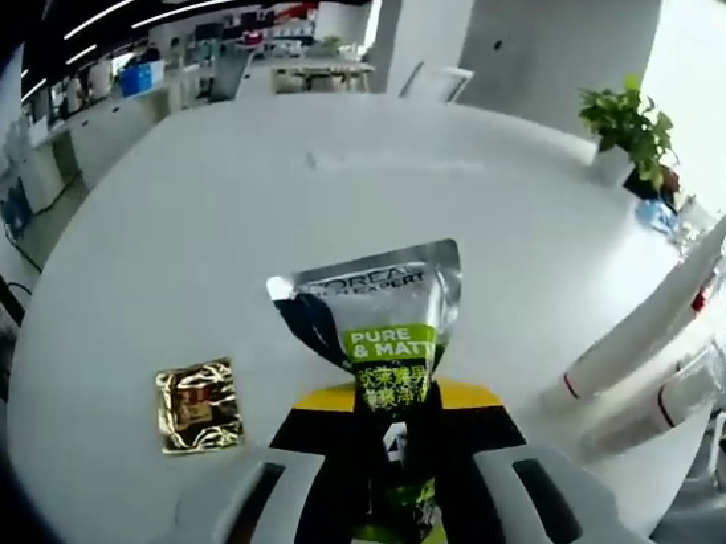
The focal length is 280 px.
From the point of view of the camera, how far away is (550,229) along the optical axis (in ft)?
1.08

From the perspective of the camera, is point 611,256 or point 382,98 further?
point 382,98

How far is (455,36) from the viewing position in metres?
1.80

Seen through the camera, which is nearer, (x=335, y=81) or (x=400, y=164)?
(x=400, y=164)

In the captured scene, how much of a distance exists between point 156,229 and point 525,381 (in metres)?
0.40

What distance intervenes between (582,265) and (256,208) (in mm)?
409

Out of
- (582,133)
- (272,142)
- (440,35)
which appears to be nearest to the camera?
(272,142)

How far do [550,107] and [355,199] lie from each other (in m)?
2.57

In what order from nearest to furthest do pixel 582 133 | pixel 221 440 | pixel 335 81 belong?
pixel 221 440, pixel 582 133, pixel 335 81

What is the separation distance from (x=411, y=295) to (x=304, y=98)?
0.81 metres

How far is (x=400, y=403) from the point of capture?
98 mm

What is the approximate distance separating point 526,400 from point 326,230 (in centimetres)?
23.5

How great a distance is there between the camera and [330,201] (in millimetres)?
315

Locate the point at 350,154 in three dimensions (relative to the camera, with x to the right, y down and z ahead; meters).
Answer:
(-0.022, -0.186, 0.416)

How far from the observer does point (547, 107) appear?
176.9 cm

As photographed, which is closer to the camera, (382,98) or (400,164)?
(400,164)

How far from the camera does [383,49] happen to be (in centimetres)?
198.5

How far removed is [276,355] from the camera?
0.598 feet

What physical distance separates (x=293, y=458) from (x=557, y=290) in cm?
29.2

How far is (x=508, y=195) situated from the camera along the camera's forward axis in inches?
15.06

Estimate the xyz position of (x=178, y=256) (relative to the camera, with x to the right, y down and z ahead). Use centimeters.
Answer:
(-18.6, -1.4, 23.6)

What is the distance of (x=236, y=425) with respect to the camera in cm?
14.4

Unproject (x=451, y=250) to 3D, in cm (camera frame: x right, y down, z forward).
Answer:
(5.3, -1.3, 16.2)
